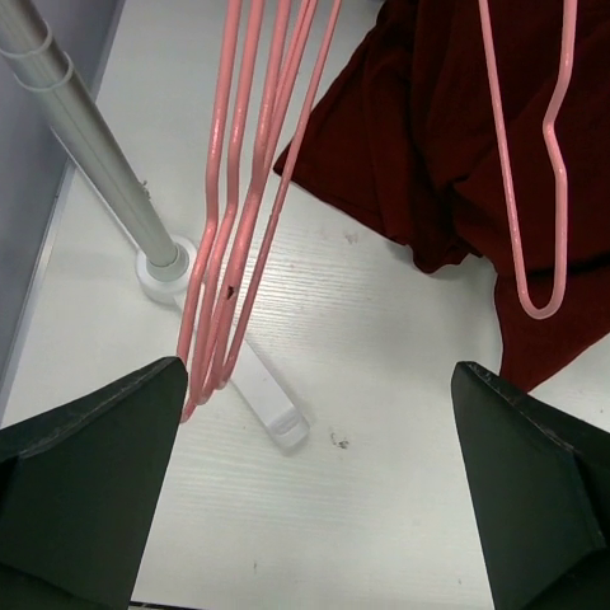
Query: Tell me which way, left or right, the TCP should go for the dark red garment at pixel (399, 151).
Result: Right, I think.
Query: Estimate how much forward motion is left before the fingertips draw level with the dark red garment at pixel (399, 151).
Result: Estimated 13.4 in.
